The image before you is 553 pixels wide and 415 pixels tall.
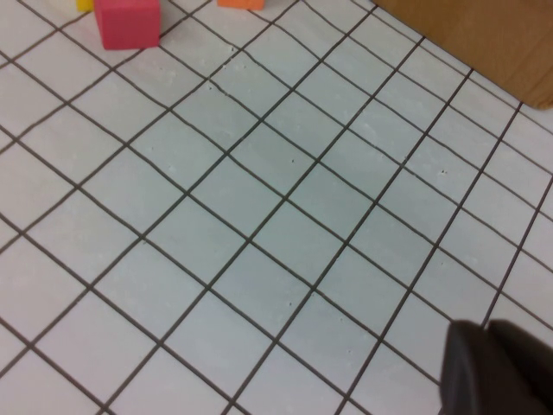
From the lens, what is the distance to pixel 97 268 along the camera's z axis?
0.924ft

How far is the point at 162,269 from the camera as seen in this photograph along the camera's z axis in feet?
0.950

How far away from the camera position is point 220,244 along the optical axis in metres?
0.304

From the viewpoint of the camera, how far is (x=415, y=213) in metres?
0.345

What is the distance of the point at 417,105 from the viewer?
1.283ft

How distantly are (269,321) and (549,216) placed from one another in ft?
0.719

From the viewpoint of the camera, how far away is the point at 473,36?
403mm

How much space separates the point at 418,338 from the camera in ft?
1.002

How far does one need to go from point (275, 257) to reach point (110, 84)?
154 millimetres

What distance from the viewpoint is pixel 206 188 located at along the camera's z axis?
31.9 cm

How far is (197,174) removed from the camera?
1.056 feet

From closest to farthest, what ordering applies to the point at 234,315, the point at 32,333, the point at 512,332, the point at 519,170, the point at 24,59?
the point at 512,332 → the point at 32,333 → the point at 234,315 → the point at 24,59 → the point at 519,170

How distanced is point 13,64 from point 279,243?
19.9 centimetres

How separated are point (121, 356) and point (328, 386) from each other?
0.357 feet

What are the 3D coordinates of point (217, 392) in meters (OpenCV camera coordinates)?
(-0.029, 0.088, 0.267)

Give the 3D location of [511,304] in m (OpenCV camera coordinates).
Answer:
(0.148, 0.053, 0.330)

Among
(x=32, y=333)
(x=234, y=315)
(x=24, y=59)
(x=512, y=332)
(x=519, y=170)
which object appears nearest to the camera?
(x=512, y=332)

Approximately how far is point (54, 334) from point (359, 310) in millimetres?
164

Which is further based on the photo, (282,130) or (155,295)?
(282,130)

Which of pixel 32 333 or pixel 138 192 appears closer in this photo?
pixel 32 333

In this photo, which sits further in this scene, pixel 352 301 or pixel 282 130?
pixel 282 130

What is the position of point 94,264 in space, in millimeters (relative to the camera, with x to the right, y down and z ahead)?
(-96, 24, 282)

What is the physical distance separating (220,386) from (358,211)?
139mm
